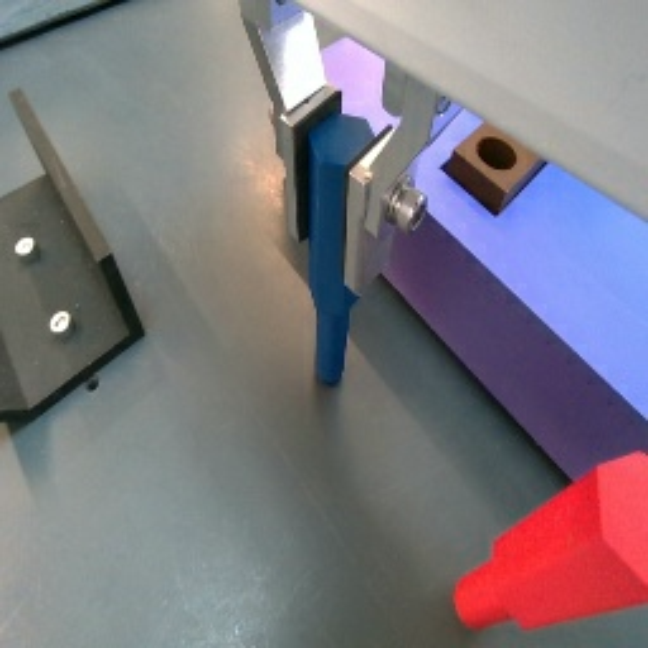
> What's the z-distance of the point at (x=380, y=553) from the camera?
6.6 in
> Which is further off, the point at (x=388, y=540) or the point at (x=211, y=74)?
The point at (x=211, y=74)
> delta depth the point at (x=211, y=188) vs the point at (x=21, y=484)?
3.4 in
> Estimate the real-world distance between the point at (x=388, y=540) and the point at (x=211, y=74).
11.4 in
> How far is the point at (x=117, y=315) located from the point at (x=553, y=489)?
8.8 in
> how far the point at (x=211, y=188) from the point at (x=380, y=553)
7.6 in
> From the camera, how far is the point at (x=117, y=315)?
8.1 in
